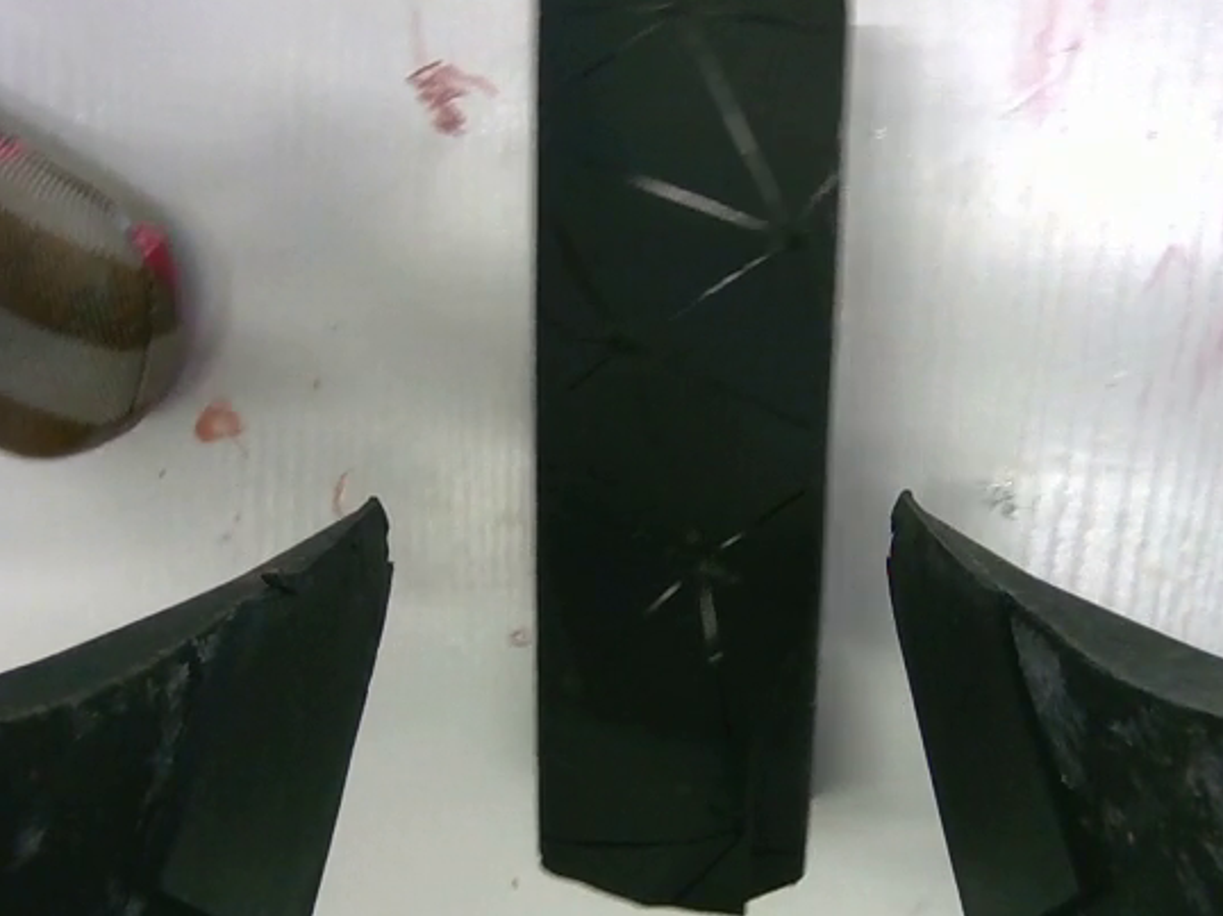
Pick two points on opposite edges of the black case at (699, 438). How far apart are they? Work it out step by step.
Real size ≈ 5.0 cm
Edges: (536, 437), (825, 440)
Size in pixels = √((825 − 536)² + (440 − 437)²) = 289 px
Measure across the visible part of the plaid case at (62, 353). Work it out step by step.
Real size ≈ 5.8 cm
Edges: (62, 169), (62, 453)
Size in pixels = 453 − 169 = 284 px
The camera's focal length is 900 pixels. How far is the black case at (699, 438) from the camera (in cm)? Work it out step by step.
Distance = focal length × real size ÷ size in pixels = 900 × 5.0 ÷ 289 = 15.6 cm
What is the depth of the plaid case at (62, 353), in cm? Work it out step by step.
Distance = focal length × real size ÷ size in pixels = 900 × 5.8 ÷ 284 = 18.4 cm
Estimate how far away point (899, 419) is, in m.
0.17
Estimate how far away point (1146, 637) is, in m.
0.09
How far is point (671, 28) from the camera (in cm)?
14.3
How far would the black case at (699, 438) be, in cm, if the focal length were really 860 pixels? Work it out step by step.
Distance = focal length × real size ÷ size in pixels = 860 × 5.0 ÷ 289 = 14.9 cm
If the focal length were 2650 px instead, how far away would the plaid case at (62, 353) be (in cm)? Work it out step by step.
Distance = focal length × real size ÷ size in pixels = 2650 × 5.8 ÷ 284 = 54.1 cm
